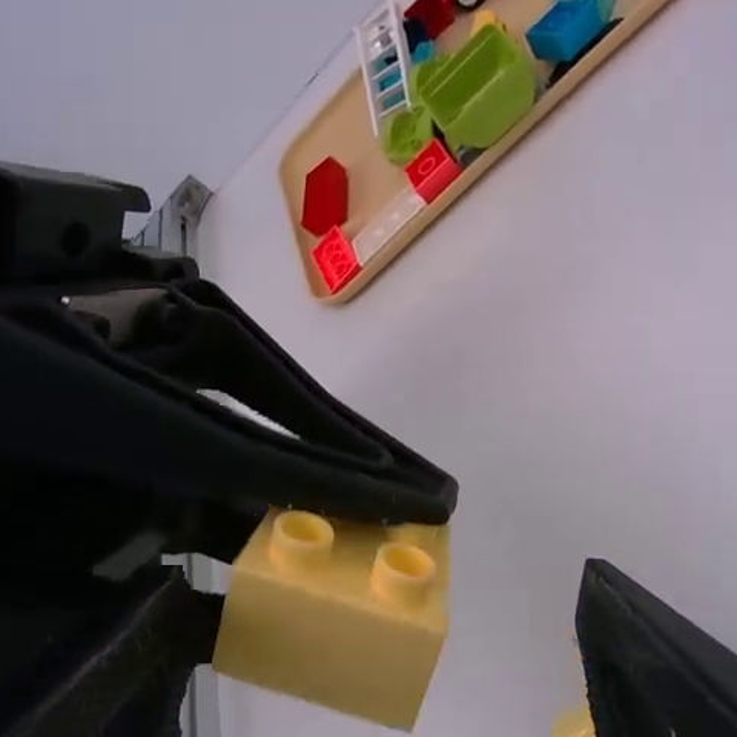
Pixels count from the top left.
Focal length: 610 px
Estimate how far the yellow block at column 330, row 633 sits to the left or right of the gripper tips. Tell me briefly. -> Approximately 0.8 cm to the left.
